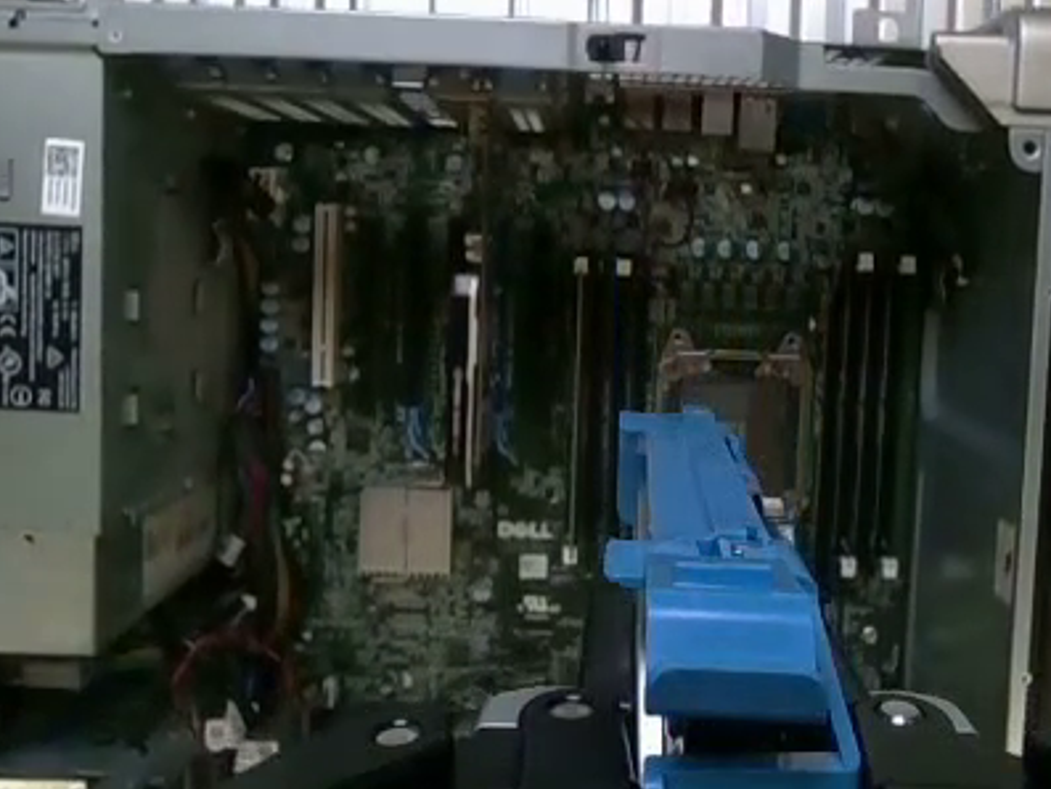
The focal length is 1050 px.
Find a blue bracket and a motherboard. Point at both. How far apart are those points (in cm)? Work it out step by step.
Blue bracket: at (739, 657), depth ≈ 11.5 cm
Motherboard: at (488, 281), depth ≈ 45.0 cm
Gap across the image ≈ 8.8 cm
Depth gap = 45.0 - 11.5 = 33.5 cm
Distance = √(gap across the image² + depth gap²) = √(8.8² + 33.5²) = 34.6 cm
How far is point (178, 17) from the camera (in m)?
0.349
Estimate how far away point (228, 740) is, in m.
0.469
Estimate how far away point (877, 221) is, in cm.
51.4
